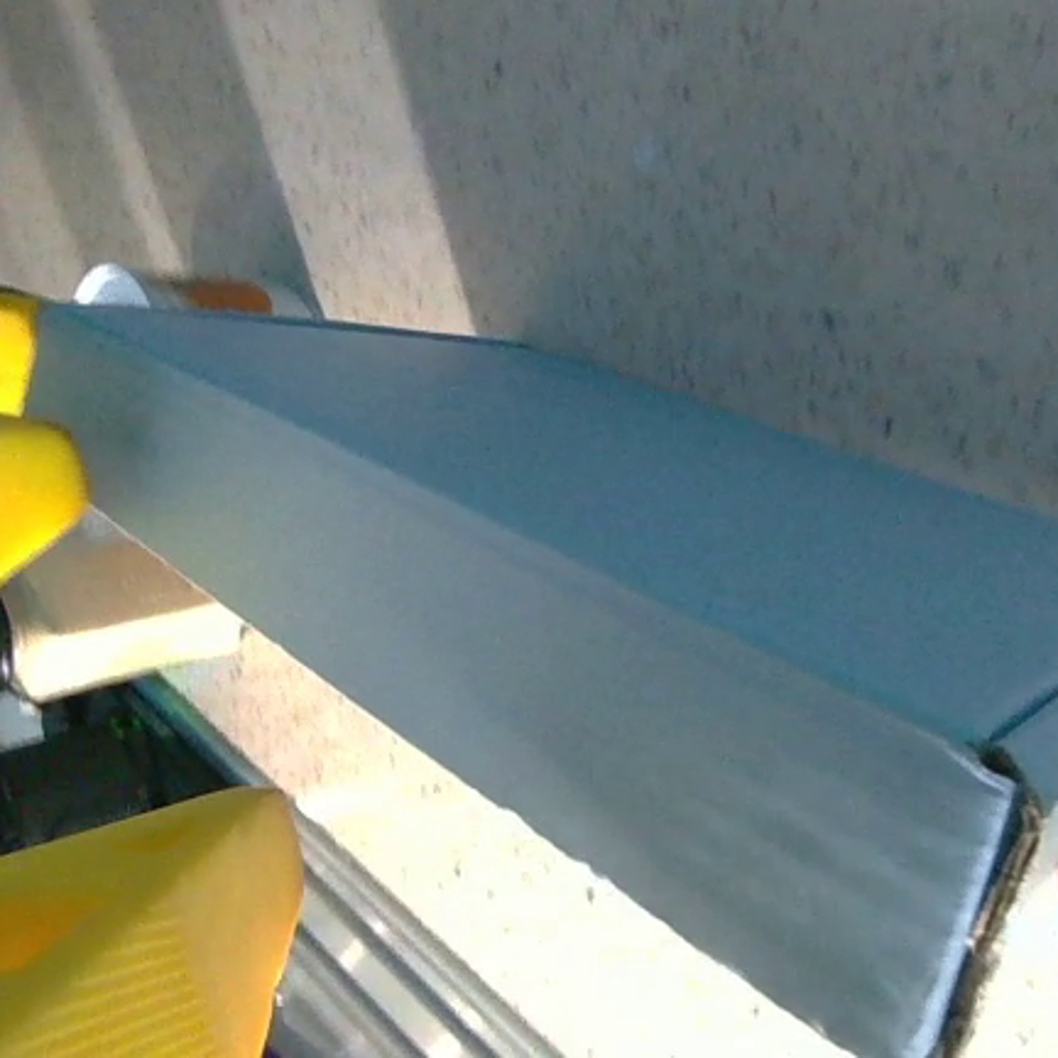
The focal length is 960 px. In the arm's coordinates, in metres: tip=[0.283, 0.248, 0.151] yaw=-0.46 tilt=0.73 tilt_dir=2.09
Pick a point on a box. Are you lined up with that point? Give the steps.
Box: pixel (608, 569)
Spot straight below the gripper: (705, 816)
Offset right in the image ≈ -0.014 m
Offset up in the image ≈ 0.024 m
Image right, in the arm's axes = (cos(yaw), sin(yaw)) = (cos(-0.46), sin(-0.46)) = (0.896, -0.444)
Image up, in the arm's axes = (-sin(yaw), cos(yaw)) = (0.444, 0.896)
Move = offset right × image right + offset up × image up = -0.014 × (0.896, -0.444) + 0.024 × (0.444, 0.896) = (-0.002, 0.028) m
Goal = tip + move = (0.283, 0.248) + (-0.002, 0.028) = (0.281, 0.276) m
Distance to move = √((-0.002)² + 0.028²) = 0.028 m
Lined up (within 0.02 m)? 0.028 ≥ 0.02, so no
